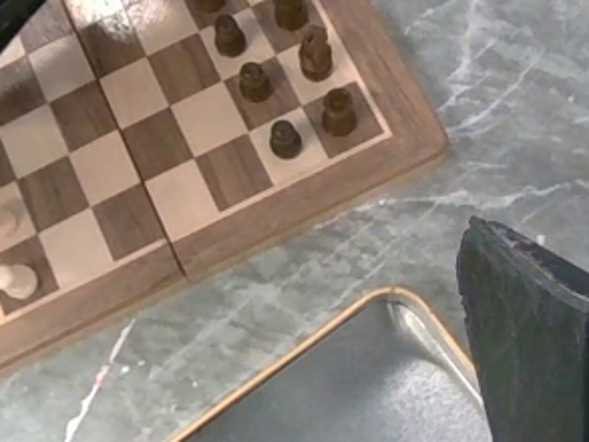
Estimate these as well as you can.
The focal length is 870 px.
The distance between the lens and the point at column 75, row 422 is 43.8 centimetres.
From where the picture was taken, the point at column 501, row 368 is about 13.0 centimetres away.
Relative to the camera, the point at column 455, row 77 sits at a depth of 45.9 centimetres.
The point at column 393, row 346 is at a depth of 43.0 centimetres.
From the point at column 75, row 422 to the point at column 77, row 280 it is 7.2 centimetres.
